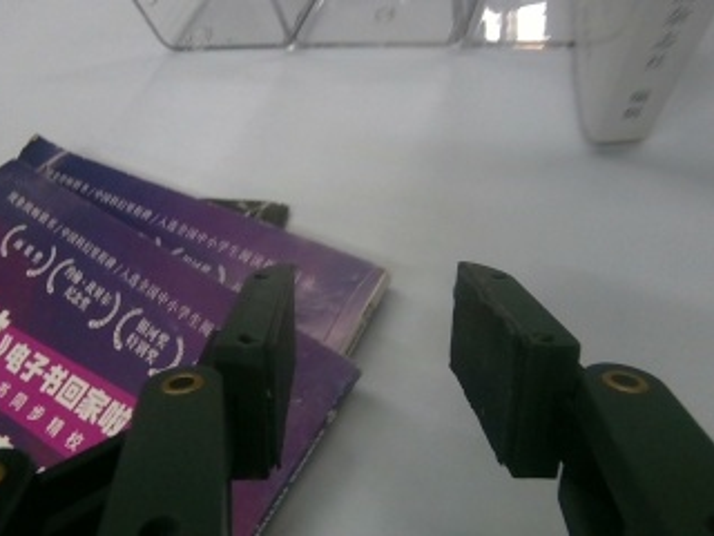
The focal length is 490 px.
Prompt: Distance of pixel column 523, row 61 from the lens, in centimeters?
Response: About 18.8 centimeters.

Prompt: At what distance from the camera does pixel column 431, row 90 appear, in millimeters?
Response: Around 193 millimeters.

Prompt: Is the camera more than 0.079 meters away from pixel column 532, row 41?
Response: Yep.

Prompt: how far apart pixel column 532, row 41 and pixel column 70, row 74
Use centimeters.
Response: I'd say 24.8 centimeters.

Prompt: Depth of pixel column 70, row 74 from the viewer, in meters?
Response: I'd say 0.271 meters.

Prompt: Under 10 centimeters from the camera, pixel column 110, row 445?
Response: Yep.

